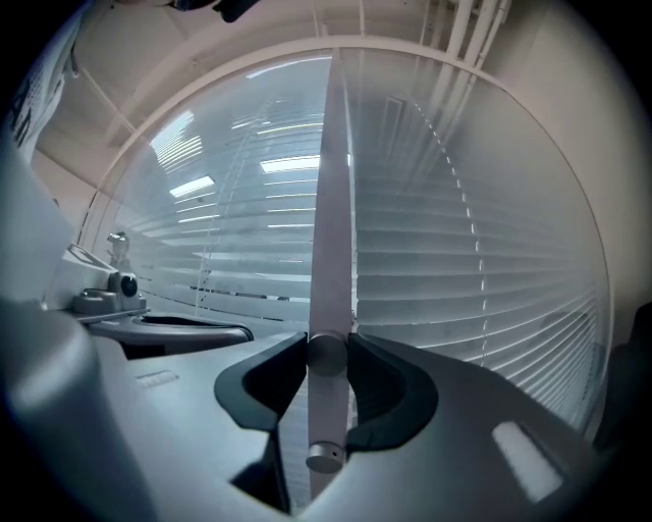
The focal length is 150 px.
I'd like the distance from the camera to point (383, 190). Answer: Approx. 16.2 centimetres.
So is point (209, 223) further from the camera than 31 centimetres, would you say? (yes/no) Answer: No.
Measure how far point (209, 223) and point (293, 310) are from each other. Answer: Approx. 17.6 centimetres.
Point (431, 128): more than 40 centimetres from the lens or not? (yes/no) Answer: No.
